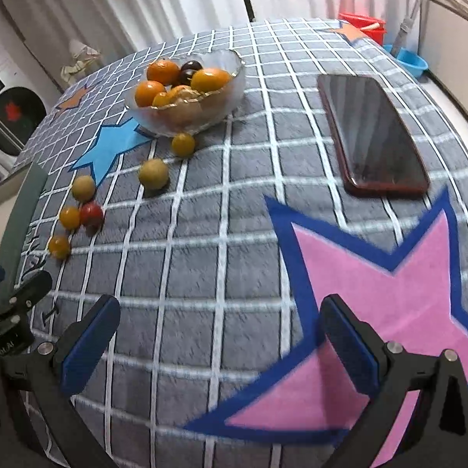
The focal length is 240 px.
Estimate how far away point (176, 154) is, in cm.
20.1
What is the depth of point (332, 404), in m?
0.093
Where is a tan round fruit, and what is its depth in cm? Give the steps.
Position in the image: (183, 143)
Endpoints: (183, 132), (183, 157)
Size in pixels = 157 − 132 = 25 px
Real size ≈ 2.2 cm
Distance = focal length × real size ÷ size in pixels = 240 × 2.2 ÷ 25 = 21.1 cm
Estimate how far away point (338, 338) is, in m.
0.087
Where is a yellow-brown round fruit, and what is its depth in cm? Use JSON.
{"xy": [152, 171], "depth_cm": 17.8}
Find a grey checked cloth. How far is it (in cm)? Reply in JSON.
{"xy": [189, 260], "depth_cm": 15.7}
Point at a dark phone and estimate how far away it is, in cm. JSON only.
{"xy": [379, 157], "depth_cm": 14.5}
